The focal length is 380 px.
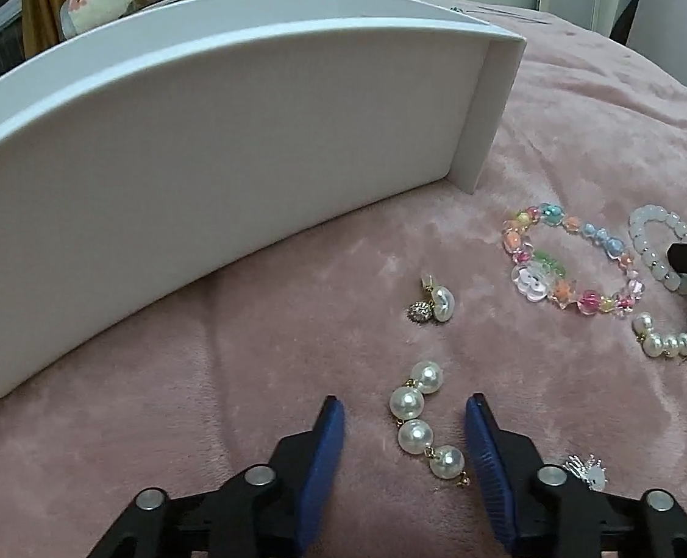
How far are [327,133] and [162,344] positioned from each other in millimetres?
105

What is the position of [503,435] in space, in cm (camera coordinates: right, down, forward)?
(4.3, 4.2, 8.8)

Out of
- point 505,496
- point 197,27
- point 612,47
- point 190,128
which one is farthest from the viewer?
point 612,47

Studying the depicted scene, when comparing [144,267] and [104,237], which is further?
[144,267]

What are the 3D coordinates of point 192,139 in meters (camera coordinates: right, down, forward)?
(-0.048, -0.044, 0.105)

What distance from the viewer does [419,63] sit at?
0.130 m

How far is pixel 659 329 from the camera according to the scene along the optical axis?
5.22 inches

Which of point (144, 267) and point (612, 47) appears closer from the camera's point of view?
point (144, 267)

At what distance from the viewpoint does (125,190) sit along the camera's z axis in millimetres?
103

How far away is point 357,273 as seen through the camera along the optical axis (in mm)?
159

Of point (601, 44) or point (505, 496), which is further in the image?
point (601, 44)

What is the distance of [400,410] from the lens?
0.117 meters

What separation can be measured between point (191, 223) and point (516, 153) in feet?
0.655

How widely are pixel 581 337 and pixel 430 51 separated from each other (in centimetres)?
13.5

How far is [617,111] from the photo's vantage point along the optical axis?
265 mm

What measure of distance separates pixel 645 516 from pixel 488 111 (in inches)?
7.29

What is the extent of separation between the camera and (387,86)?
13.3 cm

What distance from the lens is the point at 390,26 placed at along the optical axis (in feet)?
0.345

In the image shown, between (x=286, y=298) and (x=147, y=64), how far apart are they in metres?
0.103

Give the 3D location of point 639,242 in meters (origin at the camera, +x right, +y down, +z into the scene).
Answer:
(0.169, -0.026, 0.167)

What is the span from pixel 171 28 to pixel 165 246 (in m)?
0.169

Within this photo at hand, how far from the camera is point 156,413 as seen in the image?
11.8 centimetres

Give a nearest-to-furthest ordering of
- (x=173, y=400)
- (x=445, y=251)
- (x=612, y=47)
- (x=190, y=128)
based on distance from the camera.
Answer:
(x=190, y=128) → (x=173, y=400) → (x=445, y=251) → (x=612, y=47)
